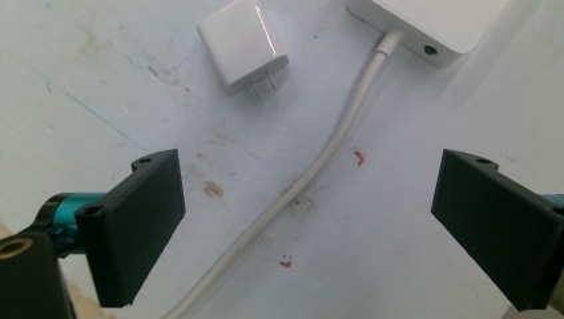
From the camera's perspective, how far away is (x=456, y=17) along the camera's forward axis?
0.170 m

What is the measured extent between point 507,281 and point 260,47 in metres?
0.173

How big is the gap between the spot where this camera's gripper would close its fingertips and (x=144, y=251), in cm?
6.1

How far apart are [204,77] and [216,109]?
27 millimetres

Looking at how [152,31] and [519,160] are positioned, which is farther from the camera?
[152,31]

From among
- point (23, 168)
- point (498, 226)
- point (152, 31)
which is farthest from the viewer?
point (23, 168)

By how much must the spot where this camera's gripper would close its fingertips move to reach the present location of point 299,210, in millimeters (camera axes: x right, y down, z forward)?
(4, 31, 103)

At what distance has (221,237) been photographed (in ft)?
0.740

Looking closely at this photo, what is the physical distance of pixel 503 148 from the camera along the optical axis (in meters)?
0.196

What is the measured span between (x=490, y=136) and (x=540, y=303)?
16.1 cm

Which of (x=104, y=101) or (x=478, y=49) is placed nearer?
(x=478, y=49)

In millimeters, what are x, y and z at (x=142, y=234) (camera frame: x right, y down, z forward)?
(-37, 20, 77)

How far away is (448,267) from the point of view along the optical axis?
20.4 cm

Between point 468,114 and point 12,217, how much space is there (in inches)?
14.88

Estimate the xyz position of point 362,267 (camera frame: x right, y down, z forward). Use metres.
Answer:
(0.059, 0.080, 0.212)

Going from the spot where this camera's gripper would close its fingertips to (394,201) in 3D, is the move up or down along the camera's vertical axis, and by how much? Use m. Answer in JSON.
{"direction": "down", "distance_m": 0.023}

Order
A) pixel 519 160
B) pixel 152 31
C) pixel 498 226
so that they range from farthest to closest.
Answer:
pixel 152 31
pixel 519 160
pixel 498 226

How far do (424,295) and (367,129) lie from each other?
127mm

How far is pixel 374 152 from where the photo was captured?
0.681ft

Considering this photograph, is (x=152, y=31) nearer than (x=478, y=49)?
No

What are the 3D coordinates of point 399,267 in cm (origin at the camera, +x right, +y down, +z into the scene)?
(8.5, 7.9, 20.8)

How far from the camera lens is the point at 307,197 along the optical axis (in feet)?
0.706

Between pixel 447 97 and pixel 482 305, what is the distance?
0.148 meters

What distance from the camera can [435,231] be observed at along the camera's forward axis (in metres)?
0.204

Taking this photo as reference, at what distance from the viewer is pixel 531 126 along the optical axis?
0.194 meters

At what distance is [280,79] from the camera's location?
215mm

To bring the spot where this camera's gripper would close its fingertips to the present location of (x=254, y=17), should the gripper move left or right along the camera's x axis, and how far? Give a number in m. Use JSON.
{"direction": "left", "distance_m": 0.028}
